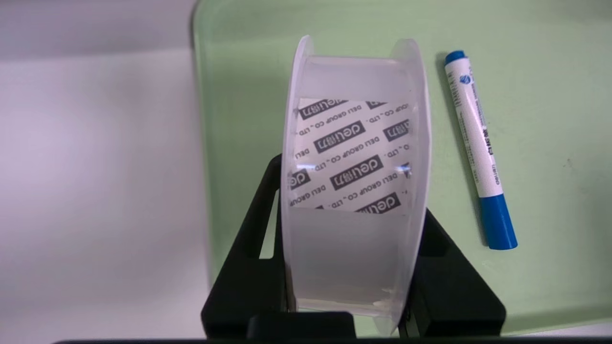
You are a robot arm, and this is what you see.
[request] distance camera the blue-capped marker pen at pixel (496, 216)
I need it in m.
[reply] 0.215 m, roughly.
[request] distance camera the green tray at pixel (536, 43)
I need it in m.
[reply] 0.243 m, roughly.
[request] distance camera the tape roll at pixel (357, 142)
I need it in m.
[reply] 0.124 m, roughly.
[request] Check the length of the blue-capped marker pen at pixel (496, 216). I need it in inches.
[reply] 5.7 in, roughly.
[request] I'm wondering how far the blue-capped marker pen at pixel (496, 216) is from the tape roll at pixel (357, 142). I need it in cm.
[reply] 15.0 cm
